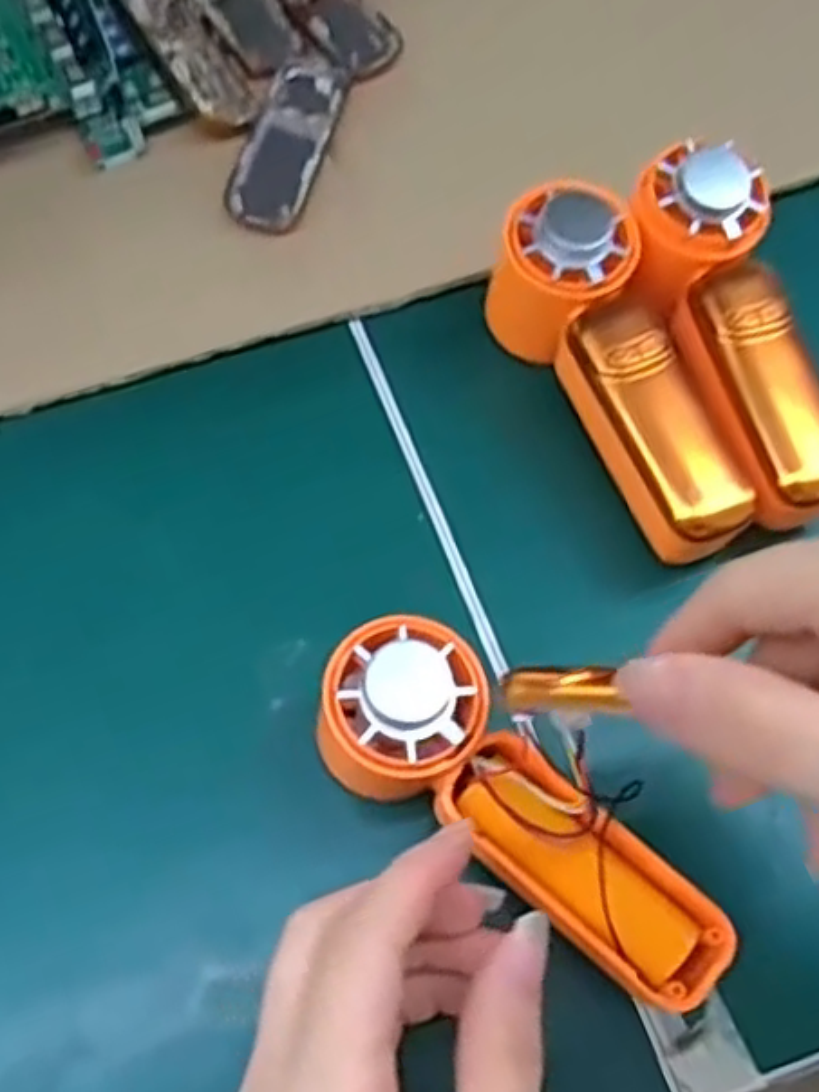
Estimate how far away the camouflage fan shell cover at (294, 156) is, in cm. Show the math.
Edge pixels: (322, 58), (251, 230)
True size: about 7.1 cm
Size in pixels = sqrt((322 - 251)^2 + (230 - 58)^2) = 186 px
Focal length: about 1040 px
Distance = focal length * true size / size in pixels = 1040 * 7.1 / 186 = 39.7 cm
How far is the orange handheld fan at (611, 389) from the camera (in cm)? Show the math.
Edge pixels: (529, 190), (692, 563)
True size: about 13.4 cm
Size in pixels = sqrt((692 - 529)^2 + (563 - 190)^2) = 407 px
Distance = focal length * true size / size in pixels = 1040 * 13.4 / 407 = 34.2 cm
